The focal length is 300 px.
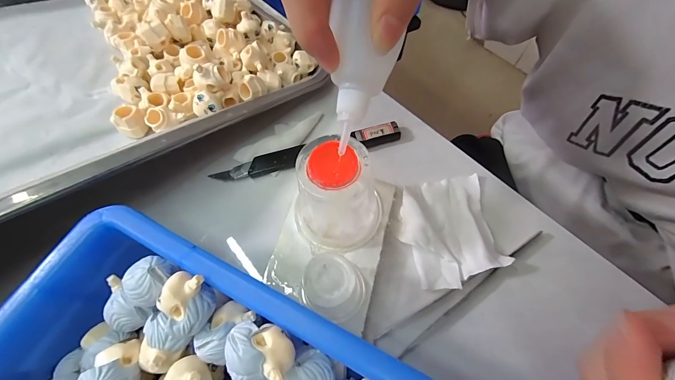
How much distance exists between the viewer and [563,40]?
252 millimetres

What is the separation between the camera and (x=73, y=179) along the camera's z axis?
16.2cm

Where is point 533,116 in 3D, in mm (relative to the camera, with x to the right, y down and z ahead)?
(223, -84, 339)

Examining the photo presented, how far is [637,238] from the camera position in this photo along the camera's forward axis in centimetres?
29.6

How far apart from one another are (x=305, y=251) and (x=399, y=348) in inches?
3.16

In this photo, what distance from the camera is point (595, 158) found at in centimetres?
26.8

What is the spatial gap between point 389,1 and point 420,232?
13.3 cm

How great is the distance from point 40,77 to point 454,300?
337mm

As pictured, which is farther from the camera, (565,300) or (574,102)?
(574,102)

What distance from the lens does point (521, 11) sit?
0.265 meters

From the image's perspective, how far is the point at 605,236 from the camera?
0.306 metres

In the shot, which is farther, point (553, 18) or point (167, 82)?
point (553, 18)

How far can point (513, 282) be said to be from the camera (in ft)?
0.625

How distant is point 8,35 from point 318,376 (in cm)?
35.7

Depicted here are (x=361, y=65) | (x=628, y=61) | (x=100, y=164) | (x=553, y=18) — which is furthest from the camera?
(x=553, y=18)

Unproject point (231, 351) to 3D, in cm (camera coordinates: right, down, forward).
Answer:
(-4.2, 6.4, 11.7)

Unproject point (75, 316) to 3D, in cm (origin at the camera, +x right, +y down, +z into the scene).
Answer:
(-14.0, 6.7, 15.8)

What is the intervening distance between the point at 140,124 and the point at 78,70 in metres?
0.090

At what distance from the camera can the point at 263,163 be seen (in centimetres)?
23.0

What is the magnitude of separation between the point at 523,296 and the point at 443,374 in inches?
2.82

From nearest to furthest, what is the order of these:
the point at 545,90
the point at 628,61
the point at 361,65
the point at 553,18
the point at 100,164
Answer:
the point at 361,65
the point at 100,164
the point at 628,61
the point at 553,18
the point at 545,90

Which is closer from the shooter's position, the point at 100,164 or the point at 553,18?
the point at 100,164

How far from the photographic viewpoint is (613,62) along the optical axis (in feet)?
0.739
